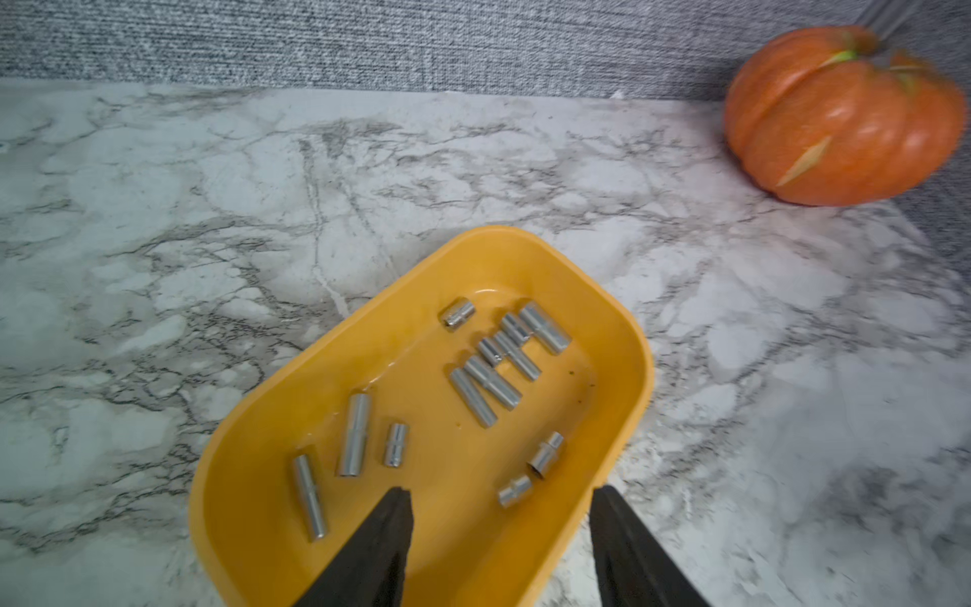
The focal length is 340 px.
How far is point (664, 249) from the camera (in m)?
0.34
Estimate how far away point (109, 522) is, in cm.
18.4
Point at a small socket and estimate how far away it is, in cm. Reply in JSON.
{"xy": [516, 489], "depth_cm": 22.1}
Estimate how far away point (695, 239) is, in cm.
35.8
